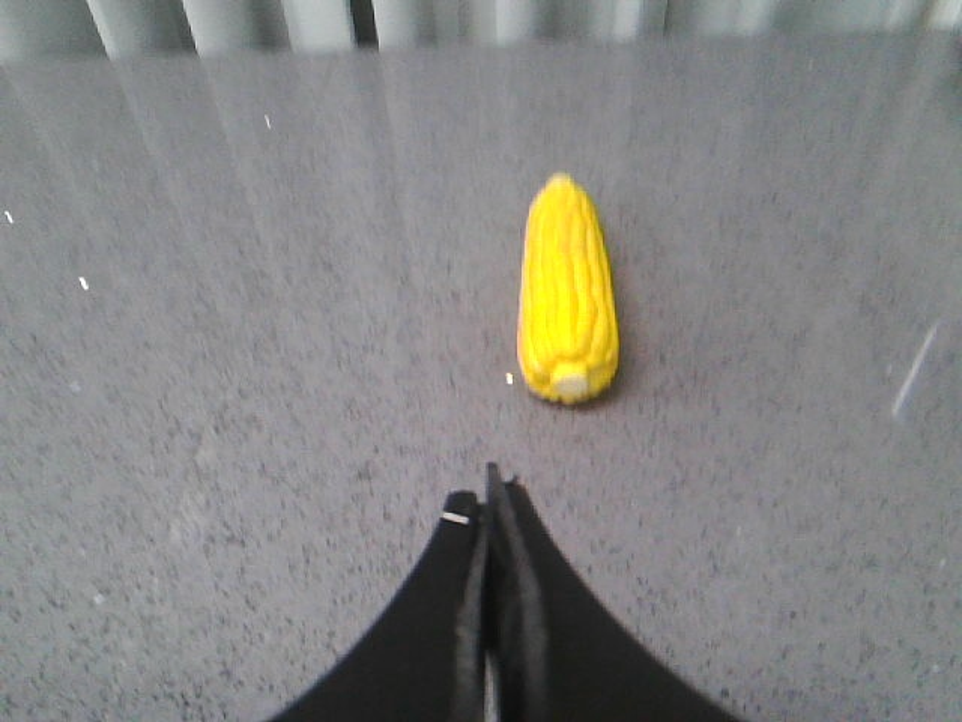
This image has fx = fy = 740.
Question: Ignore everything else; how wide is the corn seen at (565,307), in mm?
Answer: roughly 47 mm

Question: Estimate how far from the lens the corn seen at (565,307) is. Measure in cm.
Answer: I'd say 36.3 cm.

